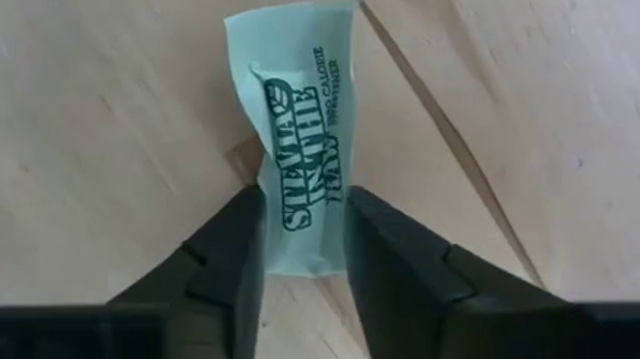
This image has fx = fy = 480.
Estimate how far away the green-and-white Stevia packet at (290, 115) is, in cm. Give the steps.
Physical size ≈ 5.6 cm
Endpoints: (290, 3), (290, 275)
Size in pixels = 275 − 3 = 272 px
Distance = focal length × physical size / size in pixels = 480 × 5.6 / 272 = 9.9 cm
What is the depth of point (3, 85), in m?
0.102
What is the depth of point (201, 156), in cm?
10.3
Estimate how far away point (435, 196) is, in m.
0.104
